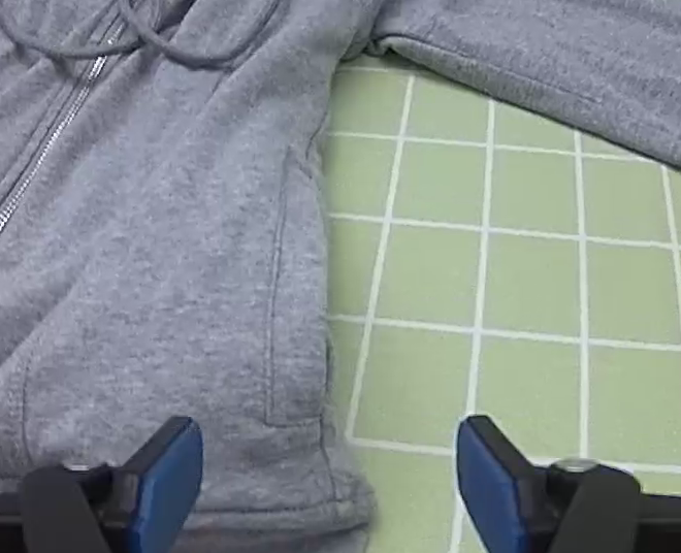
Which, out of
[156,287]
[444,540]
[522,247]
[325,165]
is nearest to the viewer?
[444,540]

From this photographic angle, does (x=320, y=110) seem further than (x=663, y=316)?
Yes

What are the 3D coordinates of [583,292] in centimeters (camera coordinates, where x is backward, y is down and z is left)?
(-27.3, 0.6, -8.9)

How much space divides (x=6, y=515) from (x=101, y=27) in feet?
1.11

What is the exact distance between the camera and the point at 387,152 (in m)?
0.32

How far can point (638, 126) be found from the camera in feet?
1.03

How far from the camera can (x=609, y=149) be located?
317 mm

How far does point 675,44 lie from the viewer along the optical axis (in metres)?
0.35

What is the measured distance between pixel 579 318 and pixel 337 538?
116mm

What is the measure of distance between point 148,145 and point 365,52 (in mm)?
121

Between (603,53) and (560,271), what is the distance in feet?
0.42

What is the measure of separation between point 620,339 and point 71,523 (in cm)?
22.2

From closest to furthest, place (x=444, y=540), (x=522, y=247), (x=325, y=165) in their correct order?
(x=444, y=540) < (x=522, y=247) < (x=325, y=165)

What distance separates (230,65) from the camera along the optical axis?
1.096 feet

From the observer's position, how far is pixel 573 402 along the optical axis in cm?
24.6

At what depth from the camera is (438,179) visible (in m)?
0.31

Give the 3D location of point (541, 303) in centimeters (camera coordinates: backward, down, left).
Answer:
(-27.2, 1.0, -7.3)

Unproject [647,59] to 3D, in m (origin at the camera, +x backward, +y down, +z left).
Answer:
(-0.343, -0.105, -0.150)

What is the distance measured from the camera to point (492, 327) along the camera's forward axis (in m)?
0.27

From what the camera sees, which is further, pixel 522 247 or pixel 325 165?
pixel 325 165

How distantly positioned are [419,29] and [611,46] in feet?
0.32

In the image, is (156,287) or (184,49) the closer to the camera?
(156,287)

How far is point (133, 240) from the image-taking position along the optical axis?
27.2cm
